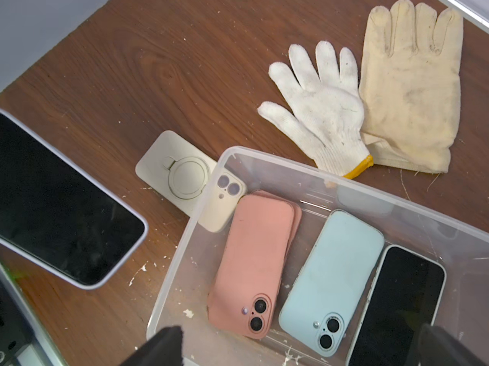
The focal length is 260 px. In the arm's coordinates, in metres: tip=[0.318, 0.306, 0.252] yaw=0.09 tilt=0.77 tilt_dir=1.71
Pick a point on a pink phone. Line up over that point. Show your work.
Pink phone: at (241, 297)
Where the gripper would land: (291, 302)
Offset right in the image ≈ -0.057 m
Offset up in the image ≈ 0.004 m
Image right, in the arm's axes = (cos(yaw), sin(yaw)) = (cos(0.09), sin(0.09)) = (0.996, 0.090)
Image up, in the arm's axes = (-sin(yaw), cos(yaw)) = (-0.090, 0.996)
Move = offset right · image right + offset up · image up = -0.057 · (0.996, 0.090) + 0.004 · (-0.090, 0.996) = (-0.057, -0.001) m
New position = tip + move = (0.318, 0.306) + (-0.057, -0.001) = (0.261, 0.305) m
Distance to move = √((-0.057)² + (-0.001)²) = 0.057 m
Already lined up (within 0.02 m)? 0.057 ≥ 0.02, so no
